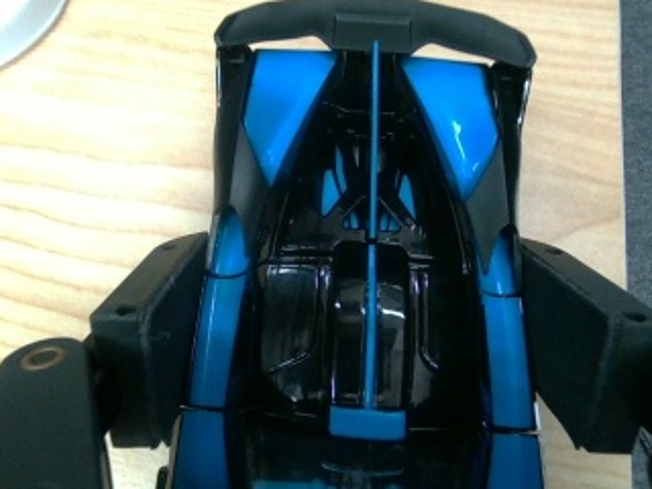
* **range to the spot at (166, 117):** 5.3 inches
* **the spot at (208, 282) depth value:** 3.2 inches
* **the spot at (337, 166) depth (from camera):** 3.4 inches
